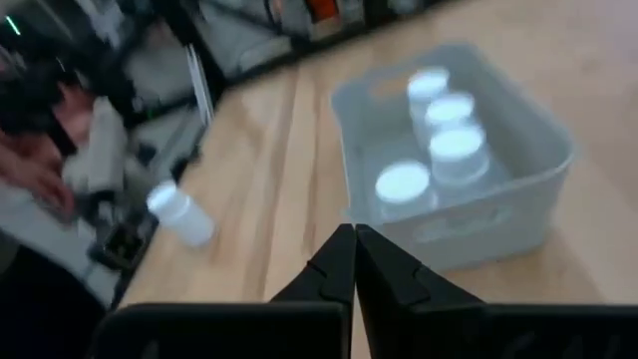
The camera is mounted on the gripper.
Operator: Not the length, the width: how wide is the bottle near 175,209?
Robot: 0.039 m
Operator: Give the depth of the bottle near 175,209 relative to the camera.
Robot: 0.339 m
Operator: How big is the bottle near 175,209 along its longest side?
Robot: 0.083 m
